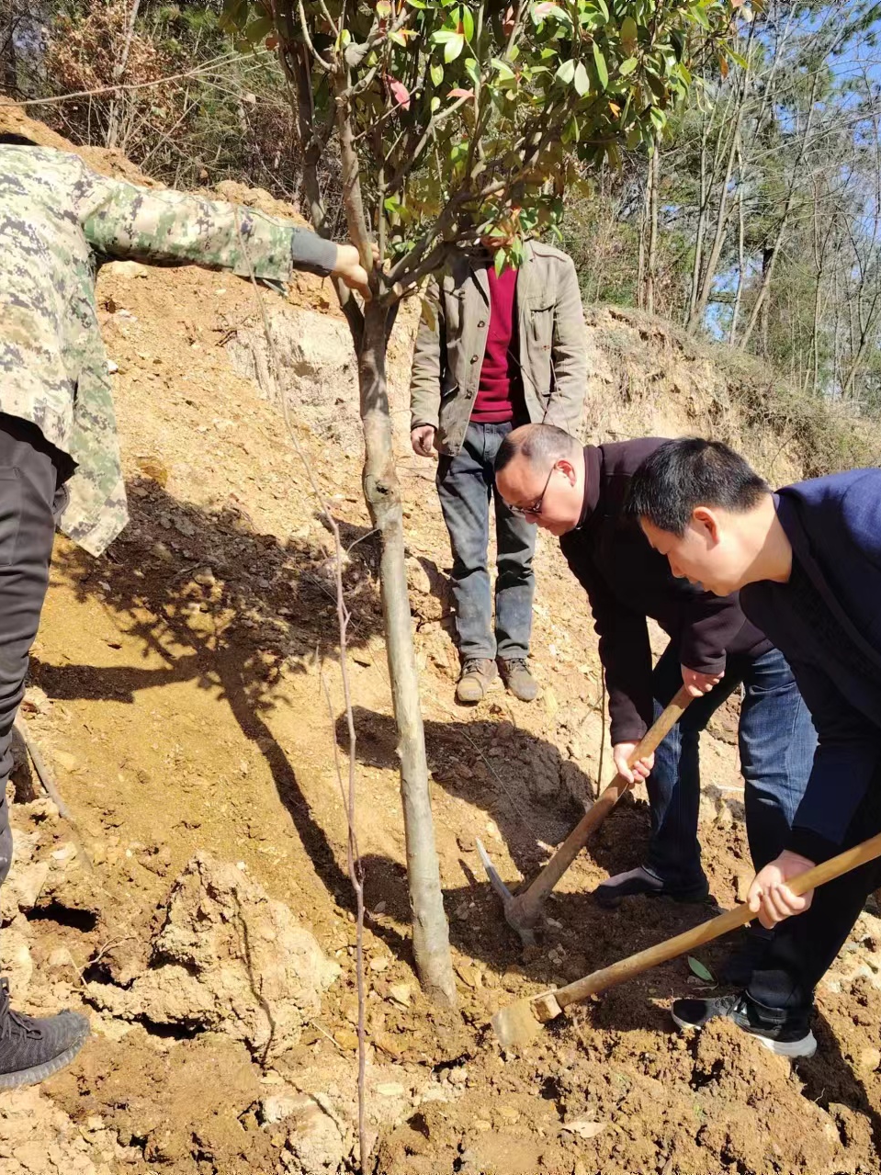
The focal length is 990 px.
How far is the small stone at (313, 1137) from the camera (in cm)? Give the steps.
Opposite edges: (316, 1107), (316, 1174)
True size: about 13.9 cm
Size in pixels = 1174 - 1107 = 67 px
Distance from the camera = focal length * true size / size in pixels = 990 * 13.9 / 67 = 205.4 cm
